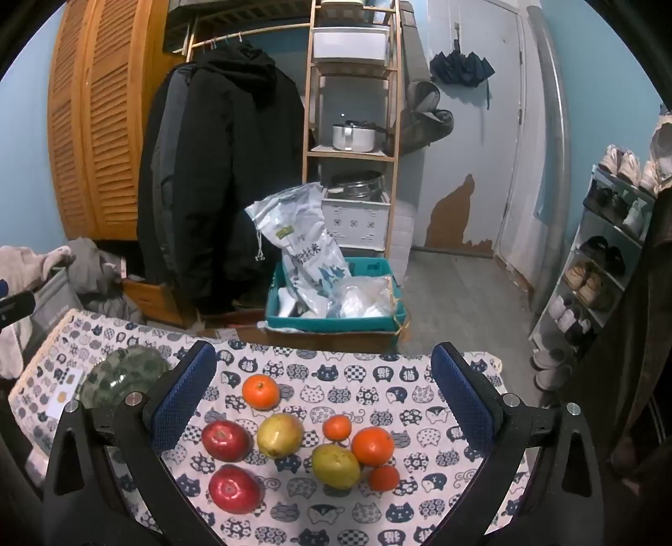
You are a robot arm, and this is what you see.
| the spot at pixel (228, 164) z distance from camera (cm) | 60 |
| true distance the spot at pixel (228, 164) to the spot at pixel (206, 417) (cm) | 58 |
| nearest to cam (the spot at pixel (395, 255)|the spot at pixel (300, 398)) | spot at pixel (300, 398) |
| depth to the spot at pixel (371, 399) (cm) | 41 |
